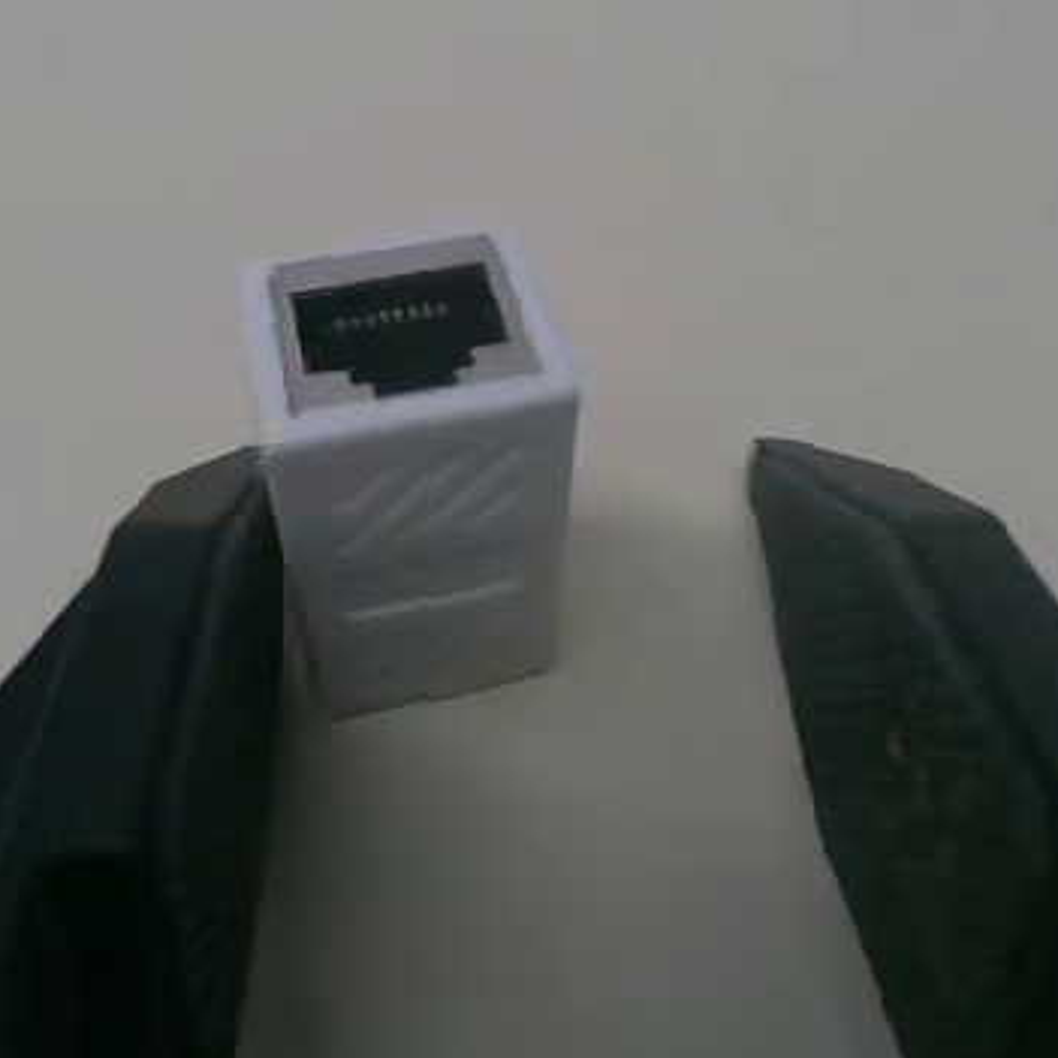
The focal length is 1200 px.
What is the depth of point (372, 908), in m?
0.084
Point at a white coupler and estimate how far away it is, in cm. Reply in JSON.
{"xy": [414, 444], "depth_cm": 7.8}
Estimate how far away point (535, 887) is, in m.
0.084
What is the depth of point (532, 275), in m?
0.085
